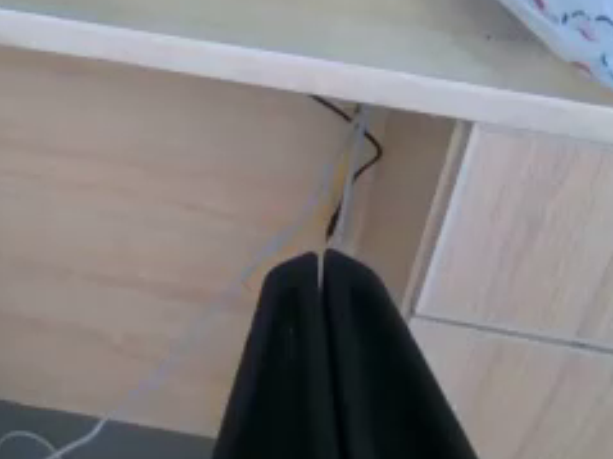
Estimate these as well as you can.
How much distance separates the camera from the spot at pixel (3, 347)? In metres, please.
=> 1.239 metres
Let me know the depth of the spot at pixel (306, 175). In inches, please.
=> 39.3 inches
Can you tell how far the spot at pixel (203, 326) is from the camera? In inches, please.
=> 46.0 inches
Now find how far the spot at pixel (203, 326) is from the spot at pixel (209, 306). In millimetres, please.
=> 39 millimetres
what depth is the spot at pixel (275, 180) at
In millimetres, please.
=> 1008 millimetres
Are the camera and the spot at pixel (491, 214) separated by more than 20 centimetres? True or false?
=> true
